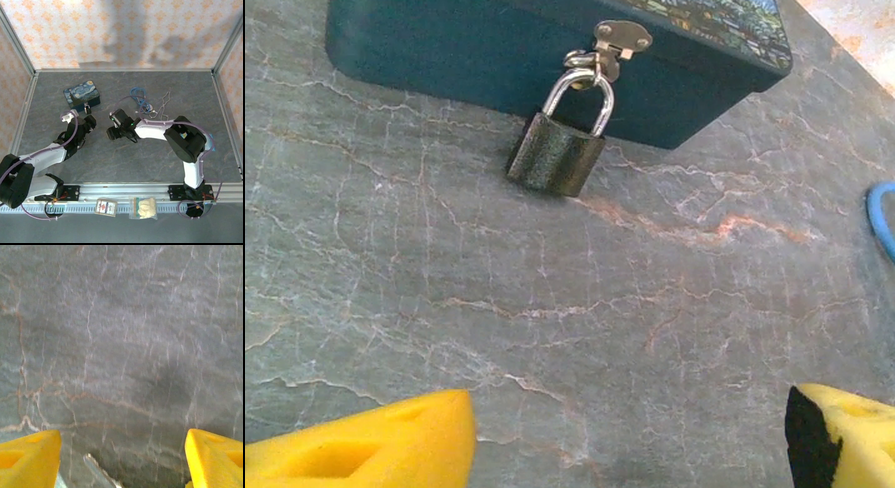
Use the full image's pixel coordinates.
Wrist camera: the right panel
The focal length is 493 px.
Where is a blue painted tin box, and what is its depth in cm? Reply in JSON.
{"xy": [451, 43], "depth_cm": 16.5}
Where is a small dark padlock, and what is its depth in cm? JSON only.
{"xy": [558, 155], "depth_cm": 19.0}
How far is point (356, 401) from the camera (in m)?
0.143
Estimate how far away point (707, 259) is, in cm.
24.9
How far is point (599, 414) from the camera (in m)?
0.185
